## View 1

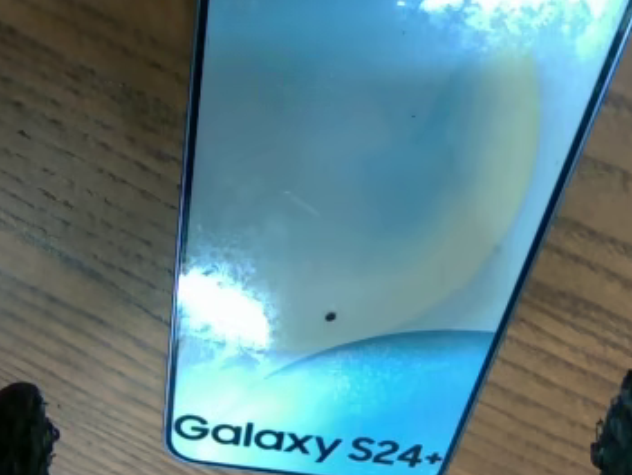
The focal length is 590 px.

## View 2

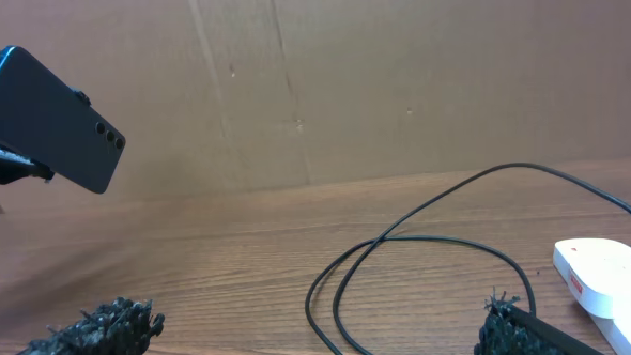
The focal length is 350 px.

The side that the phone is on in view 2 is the left.
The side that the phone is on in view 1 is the right.
